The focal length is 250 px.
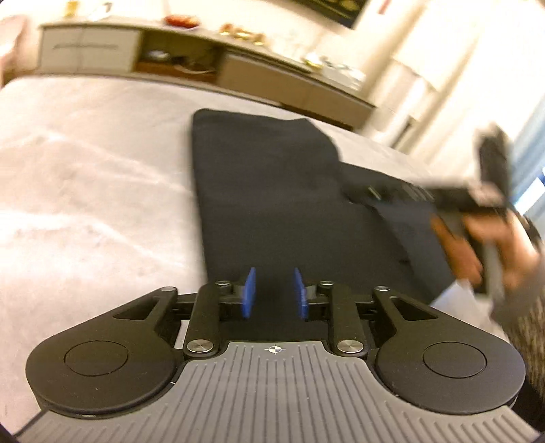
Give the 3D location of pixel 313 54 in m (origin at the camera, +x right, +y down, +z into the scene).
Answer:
(0.254, -1.177, 1.617)

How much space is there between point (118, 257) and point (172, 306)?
0.348ft

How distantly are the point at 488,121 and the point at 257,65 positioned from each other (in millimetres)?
1828

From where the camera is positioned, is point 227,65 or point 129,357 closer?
point 129,357

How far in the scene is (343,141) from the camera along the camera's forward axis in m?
0.54

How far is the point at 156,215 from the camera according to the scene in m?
0.20

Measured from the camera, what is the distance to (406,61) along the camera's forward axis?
1583mm

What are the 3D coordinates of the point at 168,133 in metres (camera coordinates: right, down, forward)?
(-0.140, -0.100, 0.287)

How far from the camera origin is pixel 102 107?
263mm

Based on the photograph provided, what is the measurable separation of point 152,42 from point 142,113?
1355mm

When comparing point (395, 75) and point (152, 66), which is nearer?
point (152, 66)

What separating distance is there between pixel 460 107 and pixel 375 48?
2.930 feet

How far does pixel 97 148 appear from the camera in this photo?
0.21 m

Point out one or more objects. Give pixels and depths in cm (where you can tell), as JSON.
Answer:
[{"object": "pale marbled table", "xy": [85, 191], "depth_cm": 17.5}, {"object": "black garment", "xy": [272, 191]}]

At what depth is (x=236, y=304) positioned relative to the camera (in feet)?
0.30

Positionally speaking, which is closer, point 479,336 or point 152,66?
point 479,336

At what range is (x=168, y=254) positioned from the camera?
0.18m

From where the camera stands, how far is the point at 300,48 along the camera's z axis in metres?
1.47
